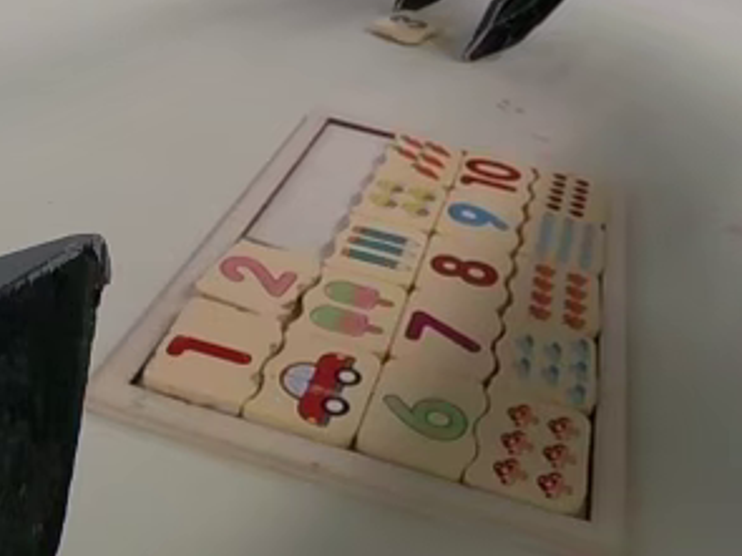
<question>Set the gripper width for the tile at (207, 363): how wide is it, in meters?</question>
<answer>around 0.027 meters</answer>
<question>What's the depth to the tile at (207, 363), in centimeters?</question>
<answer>around 25.7 centimeters</answer>
